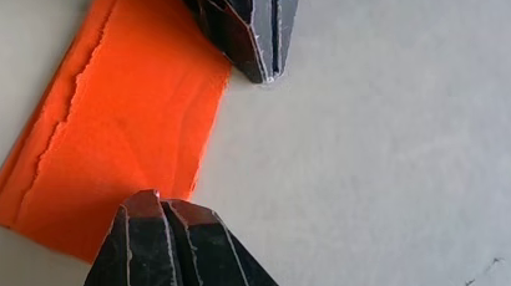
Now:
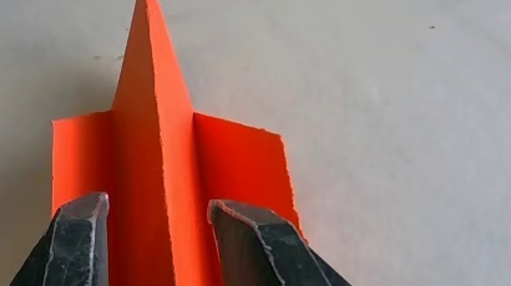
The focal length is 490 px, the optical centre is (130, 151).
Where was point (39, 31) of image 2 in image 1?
out of view
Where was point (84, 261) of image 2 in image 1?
on the gripper
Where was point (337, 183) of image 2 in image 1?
out of view
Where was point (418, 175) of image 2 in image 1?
out of view
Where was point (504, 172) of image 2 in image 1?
out of view
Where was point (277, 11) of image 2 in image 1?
out of view
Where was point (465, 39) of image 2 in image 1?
out of view
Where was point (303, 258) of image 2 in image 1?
on the gripper
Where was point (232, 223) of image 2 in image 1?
on the gripper
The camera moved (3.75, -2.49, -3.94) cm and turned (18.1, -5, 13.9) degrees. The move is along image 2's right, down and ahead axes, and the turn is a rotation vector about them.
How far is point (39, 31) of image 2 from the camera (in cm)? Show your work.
In image 1: out of view, so can't triangulate
Depth ~ 21.8 cm
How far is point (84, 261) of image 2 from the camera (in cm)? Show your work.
In image 1: it moves with the camera, so can't triangulate
Depth ~ 7.0 cm
